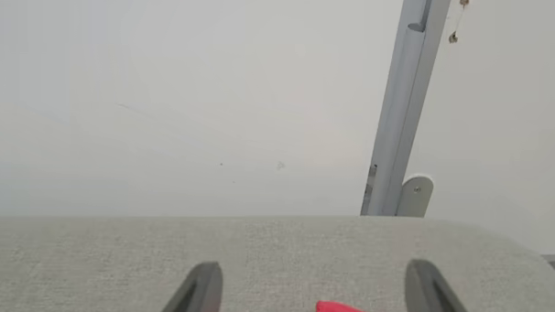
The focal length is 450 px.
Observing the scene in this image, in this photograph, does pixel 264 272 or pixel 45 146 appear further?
pixel 45 146

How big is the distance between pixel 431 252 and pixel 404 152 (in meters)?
0.229

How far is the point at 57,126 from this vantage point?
1.578 feet

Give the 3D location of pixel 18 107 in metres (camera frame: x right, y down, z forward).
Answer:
(-0.256, -0.047, 0.465)

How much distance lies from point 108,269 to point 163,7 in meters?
0.237

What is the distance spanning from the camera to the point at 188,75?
0.468 meters

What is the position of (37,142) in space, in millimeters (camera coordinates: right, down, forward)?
(-251, -13, 488)

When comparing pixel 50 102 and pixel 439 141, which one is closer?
pixel 50 102

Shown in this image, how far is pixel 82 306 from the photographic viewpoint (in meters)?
0.300

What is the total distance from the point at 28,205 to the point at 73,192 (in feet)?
0.176

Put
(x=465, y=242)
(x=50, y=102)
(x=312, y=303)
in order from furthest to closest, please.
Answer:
(x=50, y=102) → (x=465, y=242) → (x=312, y=303)

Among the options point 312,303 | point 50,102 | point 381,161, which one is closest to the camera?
point 312,303

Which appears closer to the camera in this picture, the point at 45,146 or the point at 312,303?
the point at 312,303

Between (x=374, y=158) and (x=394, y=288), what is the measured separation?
0.861 feet

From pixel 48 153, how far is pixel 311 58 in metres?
0.297

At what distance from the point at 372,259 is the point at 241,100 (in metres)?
0.228

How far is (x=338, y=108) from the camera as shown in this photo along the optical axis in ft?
1.673

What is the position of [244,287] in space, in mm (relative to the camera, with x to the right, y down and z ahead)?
(-23, 95, 318)

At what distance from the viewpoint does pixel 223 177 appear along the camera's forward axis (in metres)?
0.543

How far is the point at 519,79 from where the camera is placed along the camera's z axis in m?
0.551

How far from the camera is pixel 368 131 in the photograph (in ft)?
1.752

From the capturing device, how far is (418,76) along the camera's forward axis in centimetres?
51.0

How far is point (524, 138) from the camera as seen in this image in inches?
23.86
